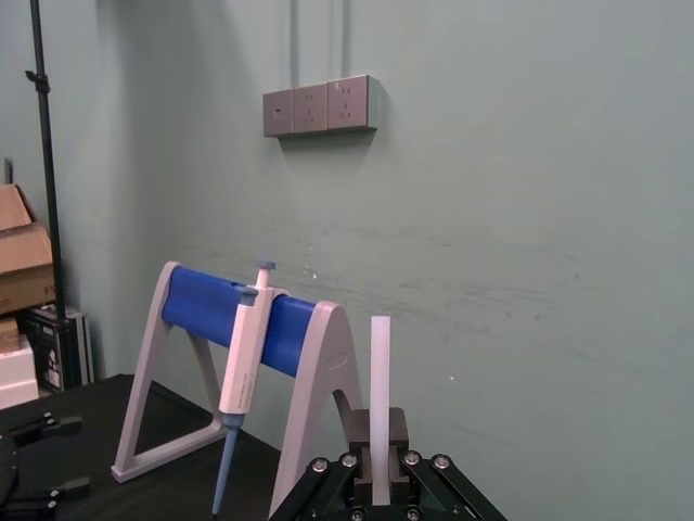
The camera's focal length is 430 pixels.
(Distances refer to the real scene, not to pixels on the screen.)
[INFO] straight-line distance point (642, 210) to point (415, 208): 12.9 inches.
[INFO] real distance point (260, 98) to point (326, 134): 8.3 inches.
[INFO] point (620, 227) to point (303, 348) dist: 18.1 inches.
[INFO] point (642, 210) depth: 21.6 inches.
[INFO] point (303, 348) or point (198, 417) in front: Point (303, 348).
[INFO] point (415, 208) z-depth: 29.1 inches.
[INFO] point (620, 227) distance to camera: 22.2 inches.
